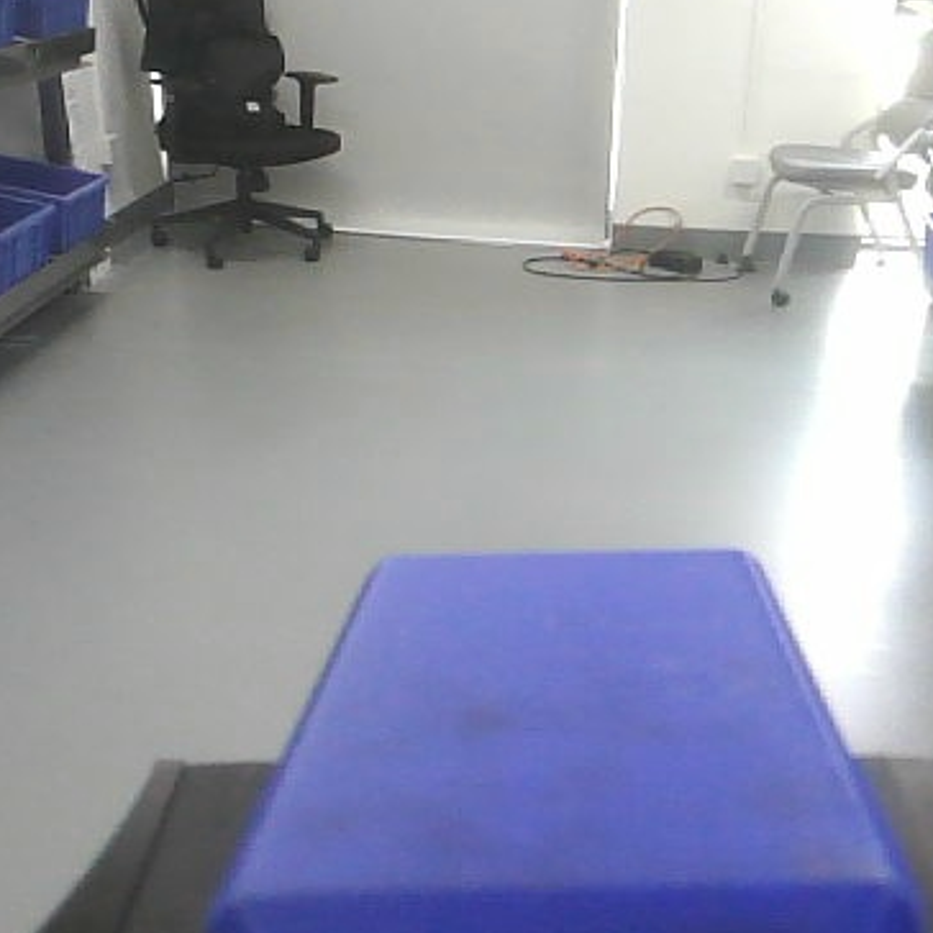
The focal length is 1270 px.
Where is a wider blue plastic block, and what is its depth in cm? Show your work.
Pixel: (567, 898)
Endpoints: (239, 853), (898, 853)
Apparent size = 898 - 239 = 659 px
True size ≈ 3.8 cm
Depth = focal length · true size / apparent size = 1270 · 3.8 / 659 = 7.3 cm
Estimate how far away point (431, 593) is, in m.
0.110
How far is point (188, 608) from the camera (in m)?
2.085
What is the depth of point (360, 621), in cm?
10.7
